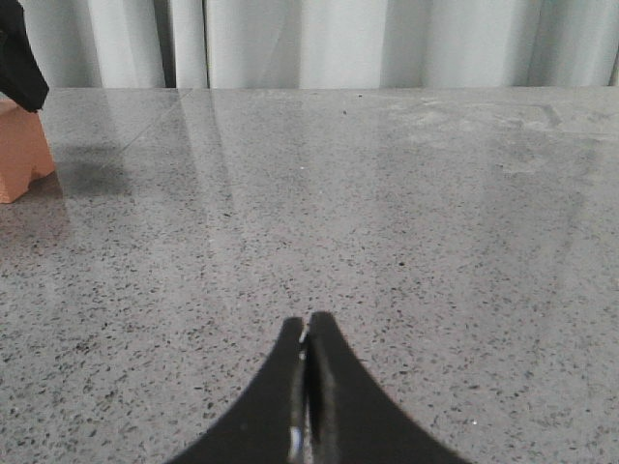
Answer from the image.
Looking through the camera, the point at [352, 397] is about 7.7 centimetres away.
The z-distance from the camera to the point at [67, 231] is 31.2 centimetres.
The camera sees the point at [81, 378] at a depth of 20.2 centimetres.
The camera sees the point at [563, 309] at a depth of 23.6 centimetres.
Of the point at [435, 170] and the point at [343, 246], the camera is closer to the point at [343, 246].
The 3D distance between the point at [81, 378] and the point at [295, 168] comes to 24.3 centimetres.
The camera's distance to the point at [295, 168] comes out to 40.1 centimetres.
